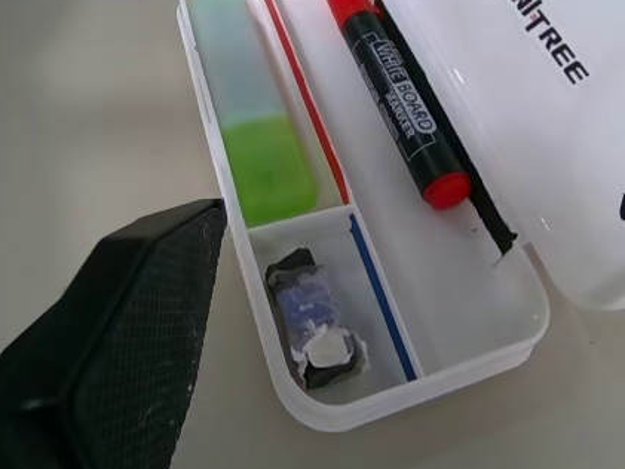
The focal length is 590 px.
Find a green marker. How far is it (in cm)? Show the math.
Pixel: (273, 178)
Edges: (216, 113), (279, 95)
Size in pixels = sqrt((279 - 216)^2 + (113 - 95)^2) = 66 px
Actual size: about 2.4 cm
Distance from the camera = focal length * actual size / size in pixels = 590 * 2.4 / 66 = 21.5 cm
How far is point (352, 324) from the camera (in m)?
0.189
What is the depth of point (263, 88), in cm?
22.7
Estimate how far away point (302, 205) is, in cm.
20.0
